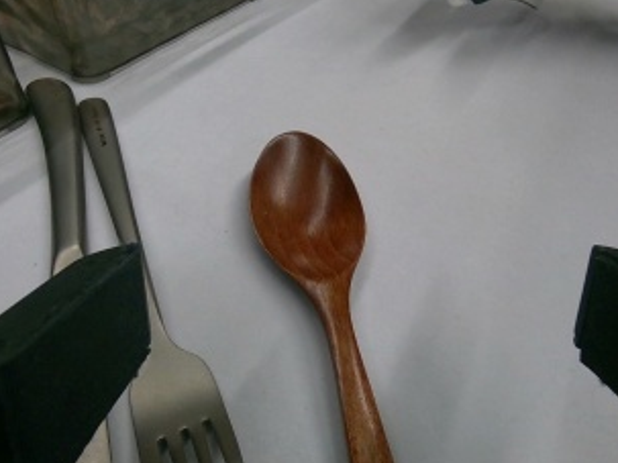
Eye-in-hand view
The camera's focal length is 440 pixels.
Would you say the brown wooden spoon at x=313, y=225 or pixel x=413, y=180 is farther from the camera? pixel x=413, y=180
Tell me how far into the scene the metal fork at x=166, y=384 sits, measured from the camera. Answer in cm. roughly 12.6 centimeters
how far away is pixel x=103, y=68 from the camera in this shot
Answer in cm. roughly 21.3 centimeters
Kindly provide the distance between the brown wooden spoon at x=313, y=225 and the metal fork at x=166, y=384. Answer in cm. roughly 7.0 centimeters
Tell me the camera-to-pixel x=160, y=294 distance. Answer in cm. roughly 14.5 centimeters
